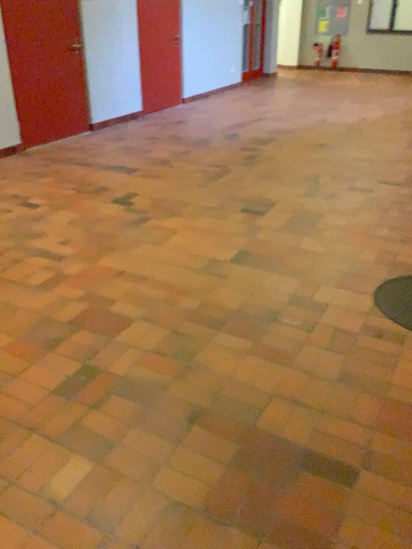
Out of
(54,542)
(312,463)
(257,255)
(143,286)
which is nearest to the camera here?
(54,542)

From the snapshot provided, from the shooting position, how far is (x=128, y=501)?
166 centimetres

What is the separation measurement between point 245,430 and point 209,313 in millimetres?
841

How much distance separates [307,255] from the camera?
129 inches

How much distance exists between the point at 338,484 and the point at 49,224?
2.77 m

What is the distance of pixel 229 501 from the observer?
1.66m

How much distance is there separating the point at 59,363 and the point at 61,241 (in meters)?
1.36

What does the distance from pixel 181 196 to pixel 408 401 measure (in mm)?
2702

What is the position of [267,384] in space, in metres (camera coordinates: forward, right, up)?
(2.17, 0.26, -0.46)

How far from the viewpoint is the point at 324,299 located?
281 cm

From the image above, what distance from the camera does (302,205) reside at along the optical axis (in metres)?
4.09

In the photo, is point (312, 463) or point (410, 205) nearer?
point (312, 463)

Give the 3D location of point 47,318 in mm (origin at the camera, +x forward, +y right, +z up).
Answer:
(2612, -807, -221)

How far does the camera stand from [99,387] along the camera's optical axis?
215 centimetres

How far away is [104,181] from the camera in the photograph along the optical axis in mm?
4621

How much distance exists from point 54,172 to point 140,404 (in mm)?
3415

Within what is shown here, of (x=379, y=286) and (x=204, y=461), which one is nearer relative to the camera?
(x=204, y=461)

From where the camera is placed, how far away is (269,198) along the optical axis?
425 cm

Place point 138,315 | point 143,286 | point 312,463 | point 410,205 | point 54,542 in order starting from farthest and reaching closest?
point 410,205 > point 143,286 > point 138,315 > point 312,463 > point 54,542

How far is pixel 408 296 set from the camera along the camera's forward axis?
285cm

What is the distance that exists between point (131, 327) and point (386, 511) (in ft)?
4.60

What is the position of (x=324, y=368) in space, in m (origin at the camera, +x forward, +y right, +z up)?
(2.27, 0.52, -0.41)
